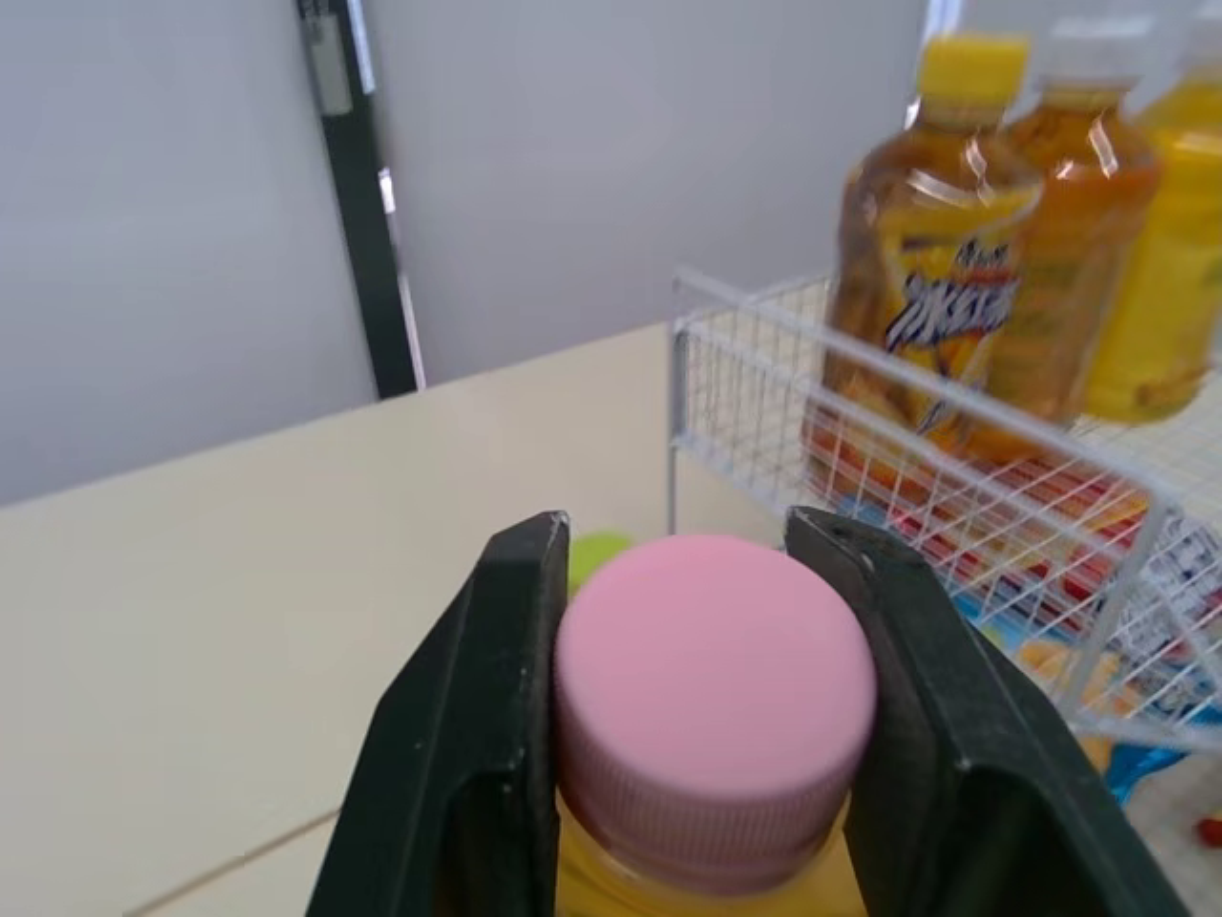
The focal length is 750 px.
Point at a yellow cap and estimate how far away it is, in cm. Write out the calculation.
Pixel: (965, 65)
Opposite edges: (922, 61), (1023, 72)
Apparent size = sqrt((1023 - 922)**2 + (72 - 61)**2) = 102 px
True size ~ 2.5 cm
Depth = focal length * true size / apparent size = 750 * 2.5 / 102 = 18.4 cm
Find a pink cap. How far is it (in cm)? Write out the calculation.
Pixel: (715, 669)
Opposite edges: (664, 880), (748, 544)
Apparent size = sqrt((748 - 664)**2 + (880 - 544)**2) = 346 px
True size ~ 3.3 cm
Depth = focal length * true size / apparent size = 750 * 3.3 / 346 = 7.2 cm
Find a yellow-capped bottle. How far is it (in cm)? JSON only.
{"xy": [1152, 362], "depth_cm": 25.8}
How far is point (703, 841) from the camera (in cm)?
6.3
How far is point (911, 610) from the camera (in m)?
0.070
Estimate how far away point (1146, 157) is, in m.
0.214
